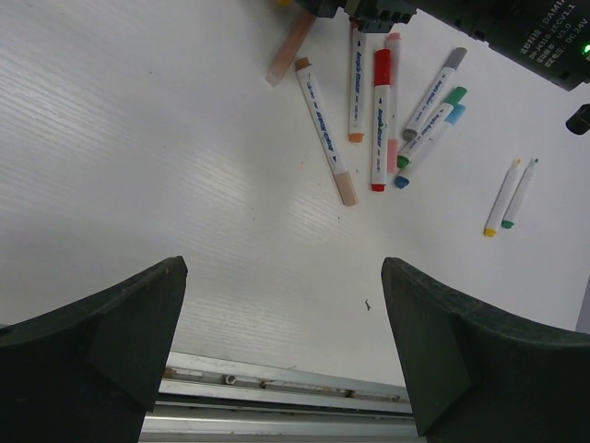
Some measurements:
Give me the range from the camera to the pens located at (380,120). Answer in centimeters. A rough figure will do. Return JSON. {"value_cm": 31}
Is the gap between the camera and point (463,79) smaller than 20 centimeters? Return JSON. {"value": false}
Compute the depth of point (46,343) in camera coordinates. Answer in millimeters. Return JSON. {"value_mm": 69}
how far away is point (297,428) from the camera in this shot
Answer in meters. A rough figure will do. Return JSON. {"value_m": 0.31}
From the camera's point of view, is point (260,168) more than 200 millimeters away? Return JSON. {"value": true}
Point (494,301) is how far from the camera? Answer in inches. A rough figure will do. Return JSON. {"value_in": 18}
